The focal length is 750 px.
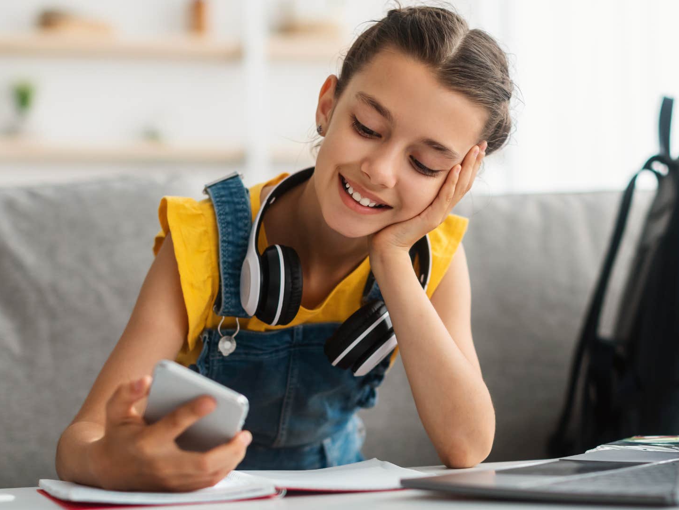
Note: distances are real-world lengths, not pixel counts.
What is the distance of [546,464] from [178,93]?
10.4 feet

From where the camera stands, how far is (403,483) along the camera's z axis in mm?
618

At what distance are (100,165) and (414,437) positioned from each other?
2.53 metres

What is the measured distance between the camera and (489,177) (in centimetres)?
348

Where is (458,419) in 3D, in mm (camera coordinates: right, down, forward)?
(141, 196, 894)

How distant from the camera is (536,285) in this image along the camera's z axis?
1.50 m

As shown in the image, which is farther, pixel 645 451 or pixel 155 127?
pixel 155 127

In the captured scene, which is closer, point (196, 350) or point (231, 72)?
point (196, 350)

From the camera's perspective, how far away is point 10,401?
1259 millimetres

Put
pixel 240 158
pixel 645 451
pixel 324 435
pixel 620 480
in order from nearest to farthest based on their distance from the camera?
pixel 620 480
pixel 645 451
pixel 324 435
pixel 240 158

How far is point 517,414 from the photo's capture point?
1.43 m

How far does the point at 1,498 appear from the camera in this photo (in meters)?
0.68

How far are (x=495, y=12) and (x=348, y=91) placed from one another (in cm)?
270

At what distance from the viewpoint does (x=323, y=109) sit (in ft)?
3.52

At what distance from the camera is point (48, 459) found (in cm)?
126

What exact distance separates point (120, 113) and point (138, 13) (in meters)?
0.47

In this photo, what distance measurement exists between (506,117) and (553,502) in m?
0.62

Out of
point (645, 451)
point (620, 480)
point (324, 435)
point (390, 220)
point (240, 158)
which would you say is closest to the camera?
point (620, 480)

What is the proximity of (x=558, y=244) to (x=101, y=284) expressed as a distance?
0.89 m

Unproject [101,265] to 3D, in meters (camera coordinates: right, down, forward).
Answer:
(-0.42, 0.02, 1.35)

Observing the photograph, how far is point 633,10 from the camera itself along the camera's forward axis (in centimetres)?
298

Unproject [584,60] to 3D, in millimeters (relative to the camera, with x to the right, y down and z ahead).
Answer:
(1034, -818, 3127)

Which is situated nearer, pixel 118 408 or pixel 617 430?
pixel 118 408
